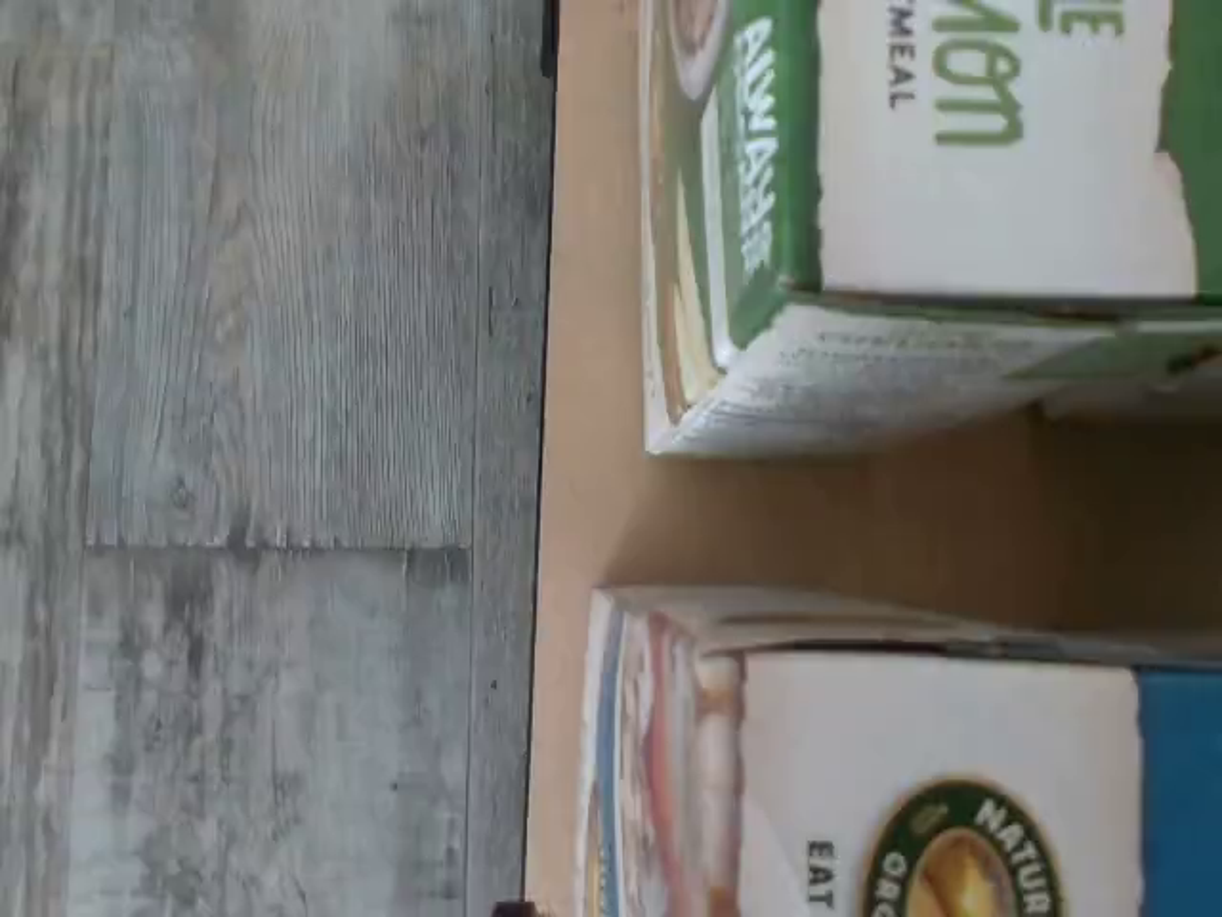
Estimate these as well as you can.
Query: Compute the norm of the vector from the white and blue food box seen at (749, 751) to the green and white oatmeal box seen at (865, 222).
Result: 5.7 centimetres
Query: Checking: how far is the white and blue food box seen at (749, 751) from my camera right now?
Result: 11.7 centimetres
